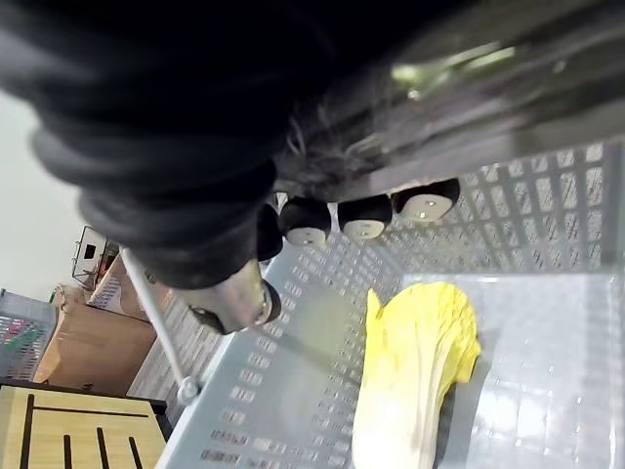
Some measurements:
Which is at a greater distance from the camera, point (399, 202) or point (389, 167)? Answer in a sentence.
Answer: Comparing how far point (399, 202) and point (389, 167) are from the camera, the farther is point (399, 202).
How far from point (221, 277) is point (542, 194)? Answer in a sentence.
Answer: The distance from point (542, 194) to point (221, 277) is 22.9 cm.
What's the length of the vector from point (462, 106) to point (469, 127)? Answer in a sentence.
Answer: The direct distance between point (462, 106) and point (469, 127) works out to 0.5 cm.
Please verify whether the lens is less than 3.6 cm from point (221, 277).
Answer: nope
the camera and point (192, 403) less than 30 cm apart?
Answer: yep
How far is point (469, 127) from where the picture was taken? Answer in a sentence.
Answer: Point (469, 127) sits 5.3 cm from the camera.
So how much further back is point (542, 194) than point (462, 106), then? Answer in a sentence.
Answer: The additional distance from the camera to point (542, 194), beyond point (462, 106), is 15.3 cm.
